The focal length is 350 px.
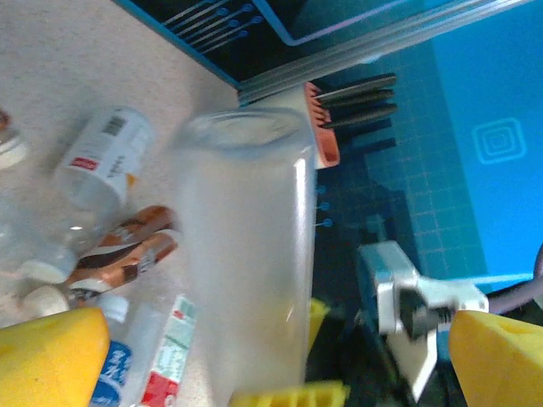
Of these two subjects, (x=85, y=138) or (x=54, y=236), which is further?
(x=85, y=138)

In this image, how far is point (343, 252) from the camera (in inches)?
28.65

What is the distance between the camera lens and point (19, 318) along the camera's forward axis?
0.281 metres

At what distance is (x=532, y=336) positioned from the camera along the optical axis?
7.3 centimetres

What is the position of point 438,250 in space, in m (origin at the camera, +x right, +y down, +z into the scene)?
(0.318, 0.089, 0.654)

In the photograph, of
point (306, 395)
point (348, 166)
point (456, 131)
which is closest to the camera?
point (306, 395)

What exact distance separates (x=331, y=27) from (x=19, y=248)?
62.5 cm

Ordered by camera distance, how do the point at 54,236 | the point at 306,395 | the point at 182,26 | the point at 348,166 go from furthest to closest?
1. the point at 348,166
2. the point at 182,26
3. the point at 54,236
4. the point at 306,395

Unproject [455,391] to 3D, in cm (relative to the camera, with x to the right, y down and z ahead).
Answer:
(11.5, 11.8, 21.4)

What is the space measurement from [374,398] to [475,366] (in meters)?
0.125

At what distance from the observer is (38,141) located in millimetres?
326

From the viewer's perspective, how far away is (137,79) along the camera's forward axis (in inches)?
18.58

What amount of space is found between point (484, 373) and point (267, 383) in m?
0.132

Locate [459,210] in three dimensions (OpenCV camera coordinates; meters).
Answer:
(0.352, 0.012, 0.644)

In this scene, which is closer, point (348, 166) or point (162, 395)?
point (162, 395)

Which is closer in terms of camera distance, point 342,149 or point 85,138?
point 85,138

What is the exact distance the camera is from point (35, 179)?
31.6 cm

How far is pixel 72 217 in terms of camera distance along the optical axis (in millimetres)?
293

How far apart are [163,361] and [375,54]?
678mm

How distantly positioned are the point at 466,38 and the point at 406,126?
194 mm

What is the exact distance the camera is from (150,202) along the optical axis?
0.448 m

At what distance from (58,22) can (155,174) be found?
7.87 inches

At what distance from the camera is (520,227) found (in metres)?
0.601
